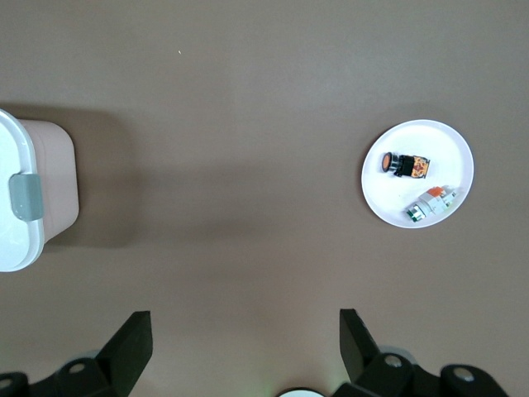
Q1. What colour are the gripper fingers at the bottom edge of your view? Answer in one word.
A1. Black

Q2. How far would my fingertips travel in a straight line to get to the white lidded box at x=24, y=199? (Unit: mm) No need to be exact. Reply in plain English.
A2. Distance from the fingertips to the white lidded box at x=24, y=199: 424 mm.

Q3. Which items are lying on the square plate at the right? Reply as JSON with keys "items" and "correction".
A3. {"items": ["small dark bottle with an orange patterned label", "small whitish bottle with an orange cap"], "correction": "The plate is round, not square."}

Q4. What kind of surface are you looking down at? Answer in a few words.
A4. A plain, smooth grey-brown surface

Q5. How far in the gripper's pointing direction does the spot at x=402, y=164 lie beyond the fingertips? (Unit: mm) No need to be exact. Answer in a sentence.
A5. Measured along the approach axis, the fingertips are short of the spot at x=402, y=164 by 365 mm.

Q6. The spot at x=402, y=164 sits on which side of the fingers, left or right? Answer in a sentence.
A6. To reach the spot at x=402, y=164, the hand has to go right.

